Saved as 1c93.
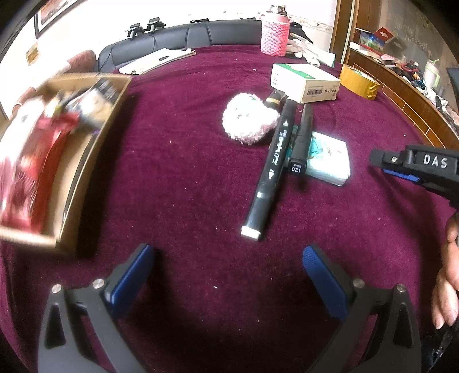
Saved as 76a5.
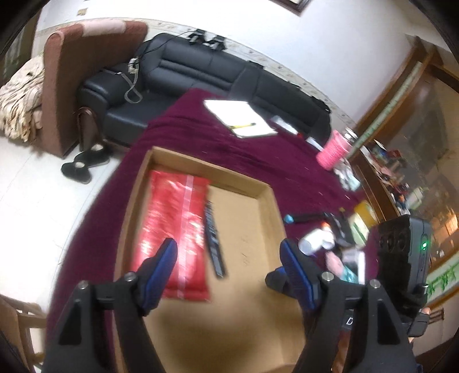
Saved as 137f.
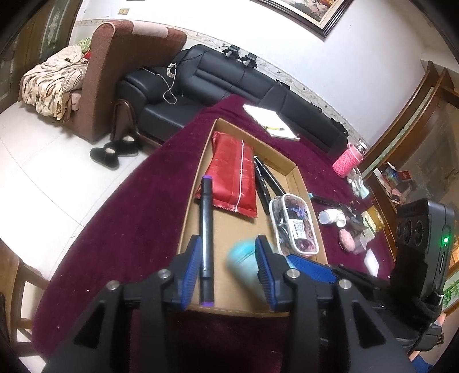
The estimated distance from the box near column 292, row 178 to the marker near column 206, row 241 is 11 inches.
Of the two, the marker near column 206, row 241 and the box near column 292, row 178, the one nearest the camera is the marker.
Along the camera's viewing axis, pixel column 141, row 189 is 7 inches out.
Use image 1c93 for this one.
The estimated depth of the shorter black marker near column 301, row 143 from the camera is 6 inches.
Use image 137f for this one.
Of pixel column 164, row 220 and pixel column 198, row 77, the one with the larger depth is pixel column 198, row 77.
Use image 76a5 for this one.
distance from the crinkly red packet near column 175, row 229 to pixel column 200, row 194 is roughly 2 inches
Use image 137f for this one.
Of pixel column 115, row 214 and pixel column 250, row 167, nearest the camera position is pixel column 115, row 214.
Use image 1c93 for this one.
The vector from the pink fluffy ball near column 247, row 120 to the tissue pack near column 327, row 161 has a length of 3 inches.
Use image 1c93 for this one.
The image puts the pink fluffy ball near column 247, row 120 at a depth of 6 inches.
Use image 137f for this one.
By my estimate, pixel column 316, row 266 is 6 inches from the camera.
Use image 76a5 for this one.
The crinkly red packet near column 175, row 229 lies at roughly 7 inches from the camera.
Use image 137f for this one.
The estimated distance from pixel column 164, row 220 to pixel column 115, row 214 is 2 inches.
